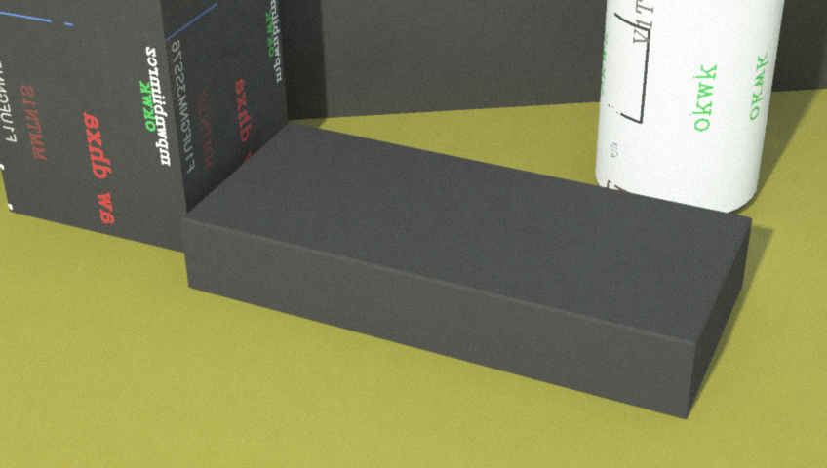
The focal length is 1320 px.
Q: Depth estimate for the box @ x=476, y=262, please. (in meters)
A: Approximately 0.361 m.
Q: Need to know how long the box @ x=476, y=262 is before moving on. (in meters)
A: 0.154 m.
